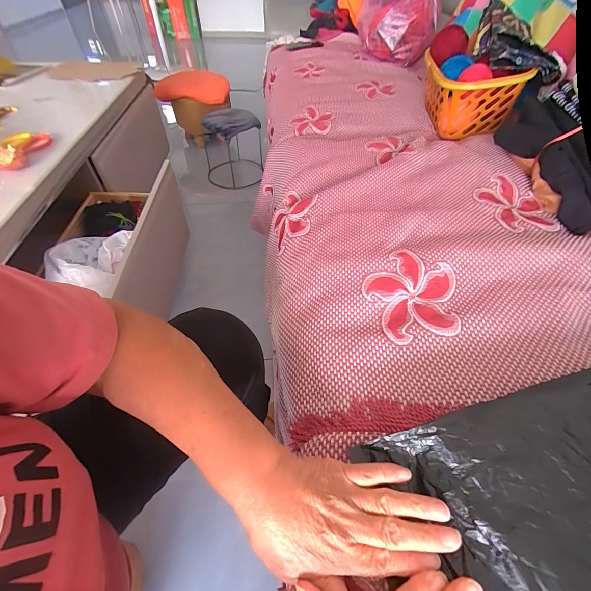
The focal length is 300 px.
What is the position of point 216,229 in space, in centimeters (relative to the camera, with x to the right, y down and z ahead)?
(-35.0, -29.6, 131.6)

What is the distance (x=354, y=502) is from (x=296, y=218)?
457 mm

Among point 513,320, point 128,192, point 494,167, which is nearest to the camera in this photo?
point 513,320

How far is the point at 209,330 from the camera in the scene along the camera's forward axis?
37.8 centimetres

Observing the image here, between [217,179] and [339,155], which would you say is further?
[217,179]

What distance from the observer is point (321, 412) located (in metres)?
0.34

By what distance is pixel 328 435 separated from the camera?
1.035 ft

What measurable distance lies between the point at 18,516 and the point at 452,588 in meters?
0.29

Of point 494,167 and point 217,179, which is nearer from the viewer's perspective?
point 494,167

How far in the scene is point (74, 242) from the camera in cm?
64.5

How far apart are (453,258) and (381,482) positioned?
328mm

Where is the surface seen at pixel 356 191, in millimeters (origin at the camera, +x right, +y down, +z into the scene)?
(117, -200, 567)

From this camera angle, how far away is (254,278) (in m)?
1.09

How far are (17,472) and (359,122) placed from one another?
90.6 cm

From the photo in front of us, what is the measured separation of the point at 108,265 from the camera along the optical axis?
634 mm

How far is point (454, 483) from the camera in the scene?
0.25 m

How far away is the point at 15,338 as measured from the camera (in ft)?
0.63

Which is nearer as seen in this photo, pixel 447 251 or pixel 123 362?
pixel 123 362

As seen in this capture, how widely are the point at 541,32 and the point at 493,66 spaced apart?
34.2 cm

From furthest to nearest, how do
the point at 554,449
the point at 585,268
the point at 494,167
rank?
the point at 494,167
the point at 585,268
the point at 554,449

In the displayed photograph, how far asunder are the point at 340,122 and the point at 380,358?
0.71 meters

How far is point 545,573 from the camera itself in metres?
0.22

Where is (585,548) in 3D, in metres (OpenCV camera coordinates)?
(0.218, 0.190, 0.222)
